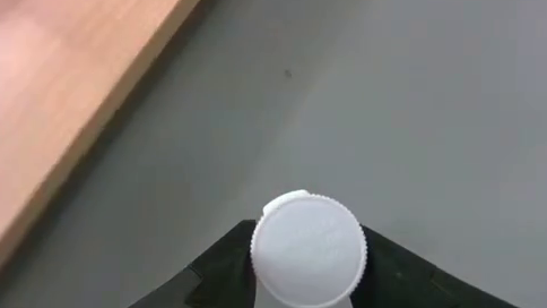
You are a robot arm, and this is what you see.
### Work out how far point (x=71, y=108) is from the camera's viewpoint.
5.4 inches

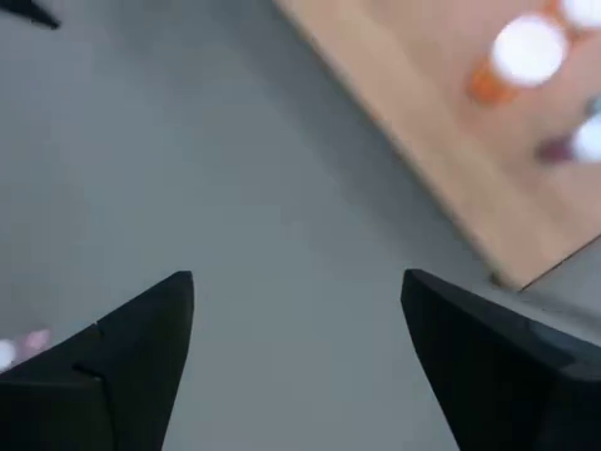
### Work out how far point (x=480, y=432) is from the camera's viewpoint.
3.2 inches

